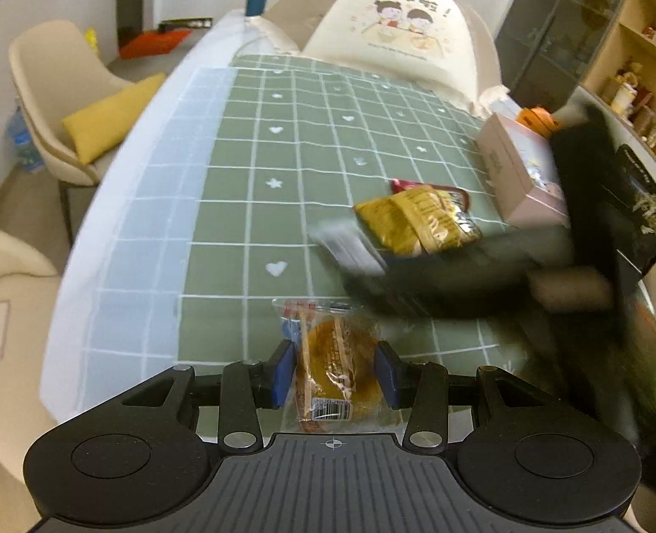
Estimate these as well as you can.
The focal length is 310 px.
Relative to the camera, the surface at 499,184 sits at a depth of 14.4 in.
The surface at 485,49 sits 26.0 in from the camera.
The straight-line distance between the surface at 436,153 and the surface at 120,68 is 117.0 in.
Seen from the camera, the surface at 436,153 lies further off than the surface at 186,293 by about 7.2 in.
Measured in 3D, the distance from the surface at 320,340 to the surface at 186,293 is 5.1 in.
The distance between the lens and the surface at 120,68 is 75.3 in.
